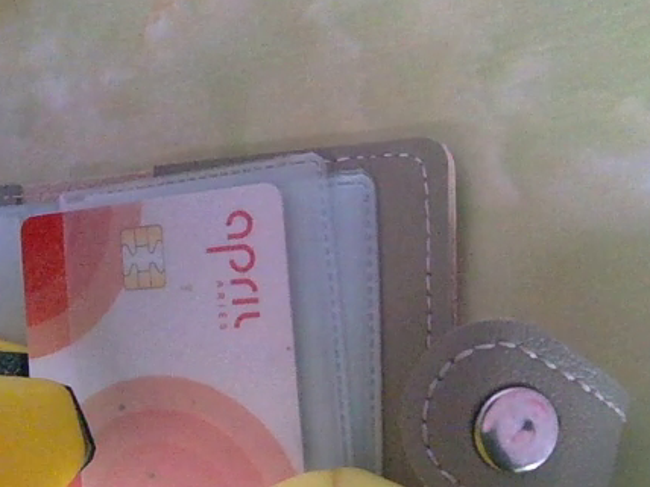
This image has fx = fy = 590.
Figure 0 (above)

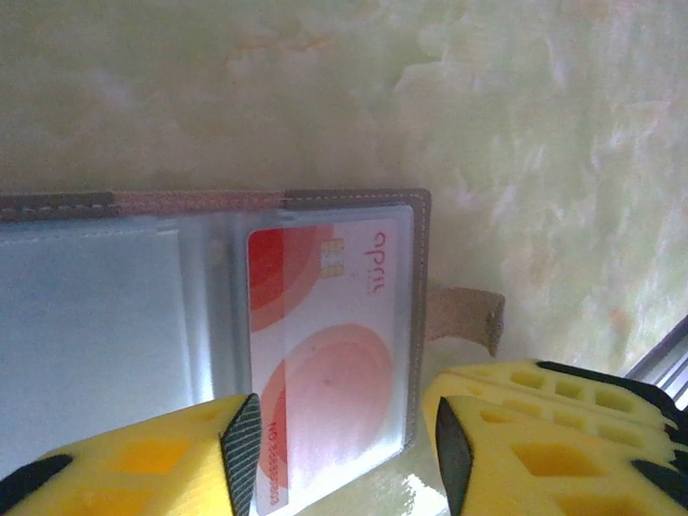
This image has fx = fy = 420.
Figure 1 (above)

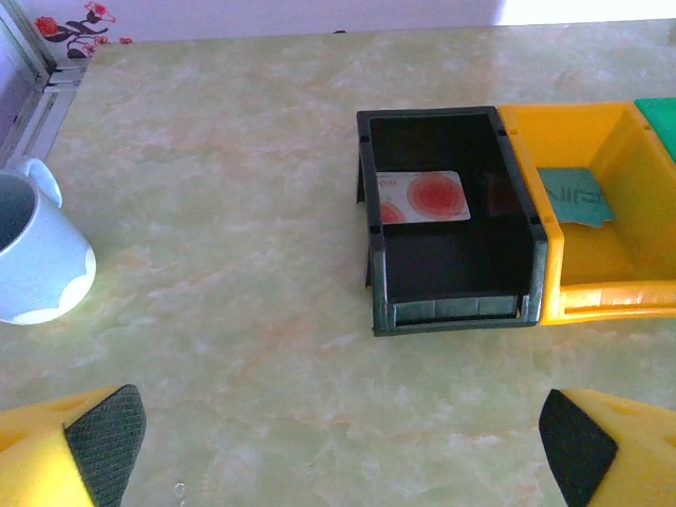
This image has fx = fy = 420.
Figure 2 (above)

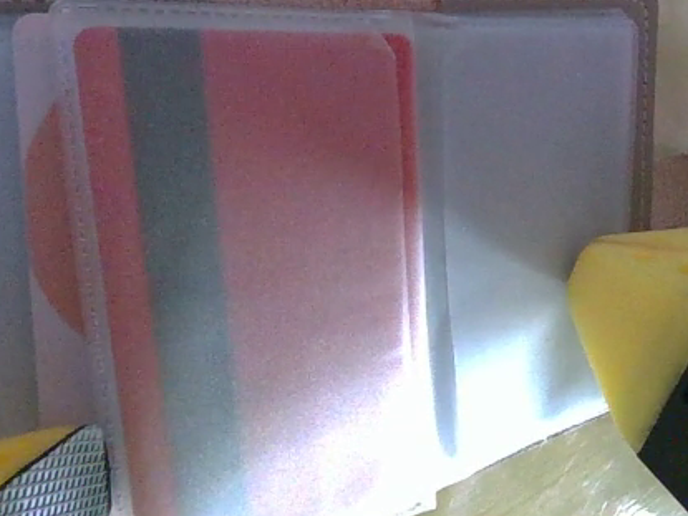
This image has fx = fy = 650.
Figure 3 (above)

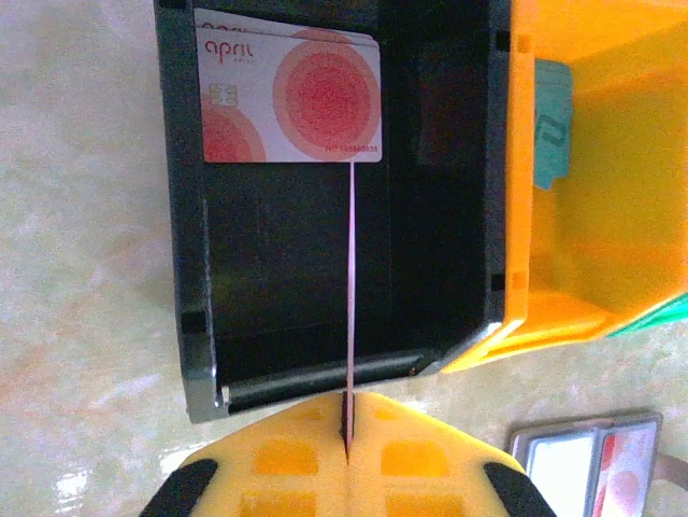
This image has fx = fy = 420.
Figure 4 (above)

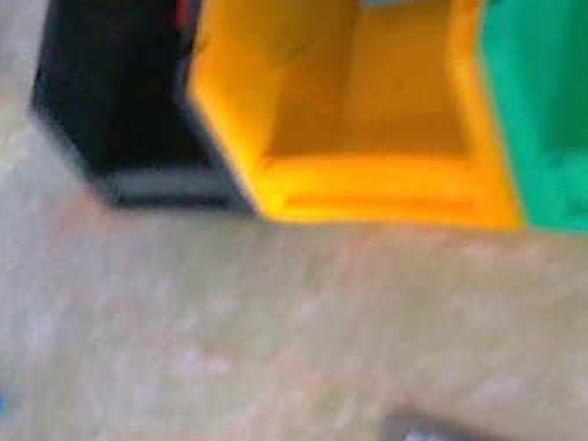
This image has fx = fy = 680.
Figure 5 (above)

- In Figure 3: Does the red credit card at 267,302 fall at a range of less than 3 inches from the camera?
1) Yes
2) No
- 2) No
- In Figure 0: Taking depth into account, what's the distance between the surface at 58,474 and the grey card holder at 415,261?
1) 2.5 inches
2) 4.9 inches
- 1) 2.5 inches
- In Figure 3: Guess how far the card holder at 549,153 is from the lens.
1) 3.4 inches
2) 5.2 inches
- 2) 5.2 inches
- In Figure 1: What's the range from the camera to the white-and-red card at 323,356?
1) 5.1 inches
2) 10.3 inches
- 1) 5.1 inches
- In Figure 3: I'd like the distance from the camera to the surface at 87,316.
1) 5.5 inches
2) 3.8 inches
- 2) 3.8 inches
